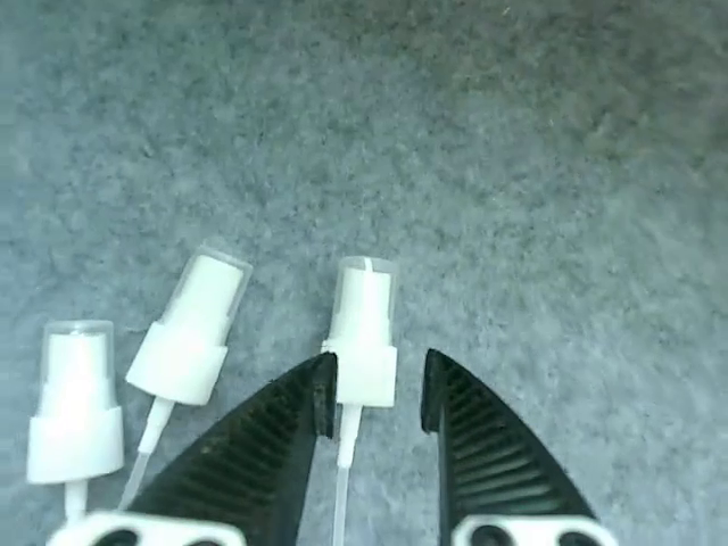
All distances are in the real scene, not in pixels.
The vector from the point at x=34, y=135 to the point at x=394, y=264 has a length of 11.9 cm.
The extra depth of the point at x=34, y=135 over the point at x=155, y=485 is 7.8 cm.
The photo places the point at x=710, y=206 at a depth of 17.1 cm.
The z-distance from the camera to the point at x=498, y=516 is 7.8 cm.
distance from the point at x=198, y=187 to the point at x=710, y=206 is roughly 16.7 cm
